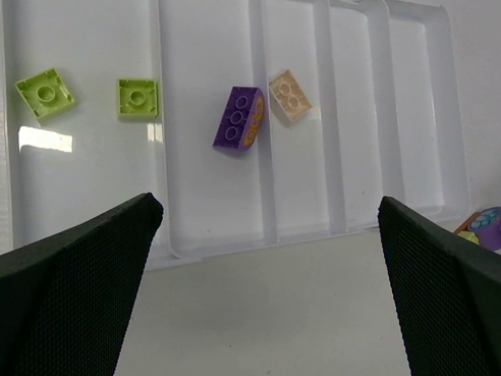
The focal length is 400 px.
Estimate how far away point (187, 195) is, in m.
0.373
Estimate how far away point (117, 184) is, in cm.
34.6
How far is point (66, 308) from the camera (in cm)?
8.8
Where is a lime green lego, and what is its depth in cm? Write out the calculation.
Position in the image: (44, 91)
Edges: (34, 76), (57, 112)
Apparent span = √((57 − 34)² + (112 − 76)²) = 43 px
Actual span ≈ 3.3 cm
Depth = focal length × actual span / apparent span = 400 × 3.3 / 43 = 30.7 cm
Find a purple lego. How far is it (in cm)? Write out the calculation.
Position in the image: (245, 105)
Edges: (231, 147), (251, 87)
Apparent span = √((251 − 231)² + (147 − 87)²) = 63 px
Actual span ≈ 6.0 cm
Depth = focal length × actual span / apparent span = 400 × 6.0 / 63 = 38.1 cm
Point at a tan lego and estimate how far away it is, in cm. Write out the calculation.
Position in the image: (286, 91)
Edges: (277, 77), (301, 116)
Apparent span = √((301 − 277)² + (116 − 77)²) = 46 px
Actual span ≈ 4.7 cm
Depth = focal length × actual span / apparent span = 400 × 4.7 / 46 = 40.9 cm
